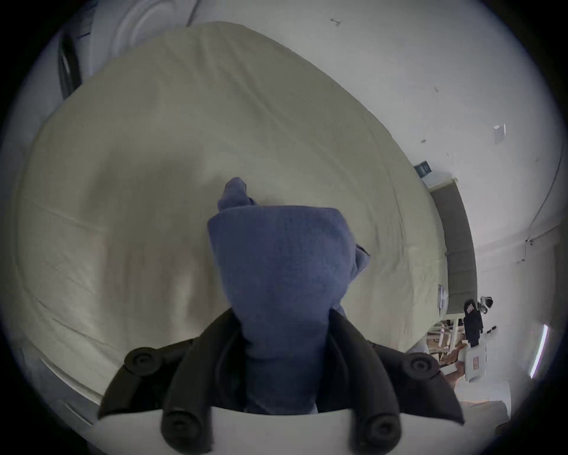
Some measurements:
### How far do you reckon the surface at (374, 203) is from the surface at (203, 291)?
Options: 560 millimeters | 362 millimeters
362 millimeters

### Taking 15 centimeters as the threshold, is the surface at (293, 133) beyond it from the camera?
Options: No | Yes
Yes

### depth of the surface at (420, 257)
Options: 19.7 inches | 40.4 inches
19.7 inches

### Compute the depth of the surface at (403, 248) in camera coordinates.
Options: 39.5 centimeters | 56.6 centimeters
39.5 centimeters

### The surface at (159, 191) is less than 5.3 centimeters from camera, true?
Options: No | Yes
No

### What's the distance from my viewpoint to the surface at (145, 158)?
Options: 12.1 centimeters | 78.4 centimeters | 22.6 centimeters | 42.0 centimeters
12.1 centimeters

